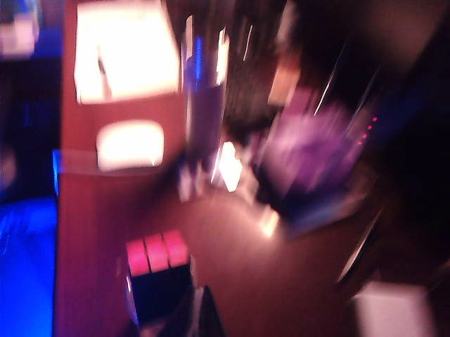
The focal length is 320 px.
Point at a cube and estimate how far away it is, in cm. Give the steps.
Pixel: (158, 277)
Edges: (126, 282), (191, 274)
Size in pixels = √((191 − 126)² + (282 − 274)²) = 65 px
True size ≈ 6.3 cm
Distance from the camera = focal length × true size ÷ size in pixels = 320 × 6.3 ÷ 65 = 31.0 cm
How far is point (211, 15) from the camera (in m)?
0.928
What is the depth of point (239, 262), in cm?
48.3
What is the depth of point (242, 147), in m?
0.627
